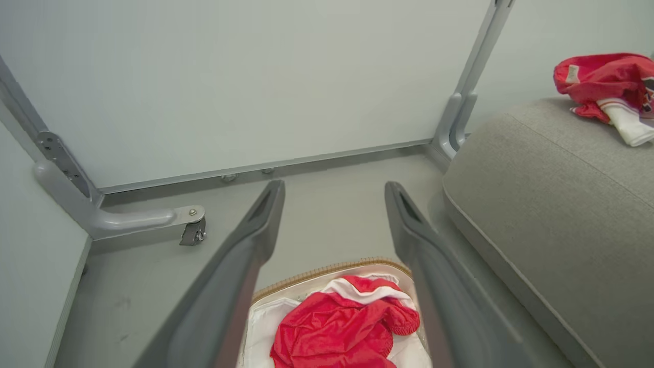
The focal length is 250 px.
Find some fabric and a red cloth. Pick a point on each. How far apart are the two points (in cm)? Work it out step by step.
Fabric: pixel (548, 184), depth ≈ 38.5 cm
Red cloth: pixel (334, 332), depth ≈ 36.2 cm
Gap in the image plane ≈ 40.3 cm
Depth gap = 38.5 − 36.2 = 2.3 cm
Distance = √(gap in the image plane² + depth gap²) = √(40.3² + 2.3²) = 40.4 cm
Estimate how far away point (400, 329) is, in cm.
36.0
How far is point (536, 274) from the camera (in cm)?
41.6
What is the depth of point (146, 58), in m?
0.423
